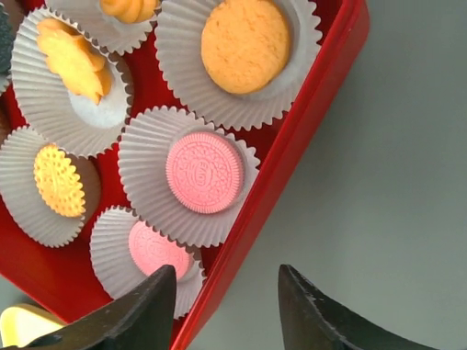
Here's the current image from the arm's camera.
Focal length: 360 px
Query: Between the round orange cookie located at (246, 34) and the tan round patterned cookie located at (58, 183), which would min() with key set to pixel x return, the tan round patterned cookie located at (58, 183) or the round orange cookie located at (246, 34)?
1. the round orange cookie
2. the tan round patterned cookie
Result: 2
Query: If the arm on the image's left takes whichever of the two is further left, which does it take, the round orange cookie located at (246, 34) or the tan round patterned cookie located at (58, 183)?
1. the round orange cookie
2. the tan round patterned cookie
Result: 2
